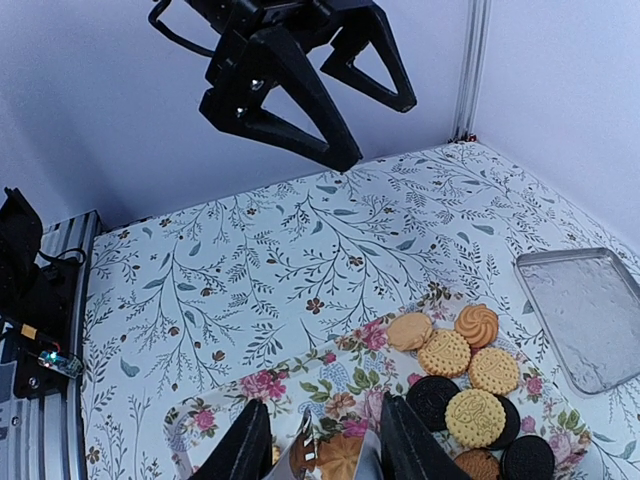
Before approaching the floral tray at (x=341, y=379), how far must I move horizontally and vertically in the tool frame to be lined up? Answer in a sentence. The in-plane displacement from the gripper axis to the floral tray at (x=341, y=379) amounts to 0.016 m right and 0.131 m down.
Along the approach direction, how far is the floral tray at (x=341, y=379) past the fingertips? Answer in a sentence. Projected onto the approach axis, the distance from the fingertips to the floral tray at (x=341, y=379) comes to 0.127 m.
